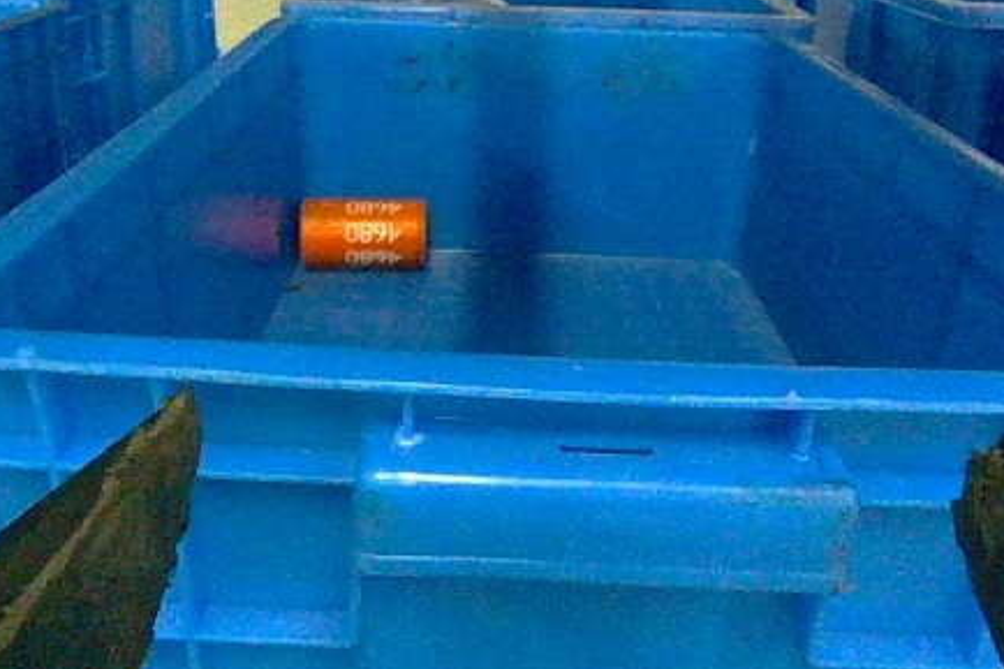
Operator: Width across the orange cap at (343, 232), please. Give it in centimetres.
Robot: 4.3 centimetres or so.
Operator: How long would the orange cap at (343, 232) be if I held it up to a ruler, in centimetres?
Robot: It's about 7.8 centimetres long.
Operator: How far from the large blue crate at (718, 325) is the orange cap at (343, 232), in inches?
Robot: Estimated: 9.3 inches.
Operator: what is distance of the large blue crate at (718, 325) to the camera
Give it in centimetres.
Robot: It's 55.5 centimetres away.
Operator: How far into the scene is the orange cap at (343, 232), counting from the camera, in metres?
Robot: It's 0.583 metres away.
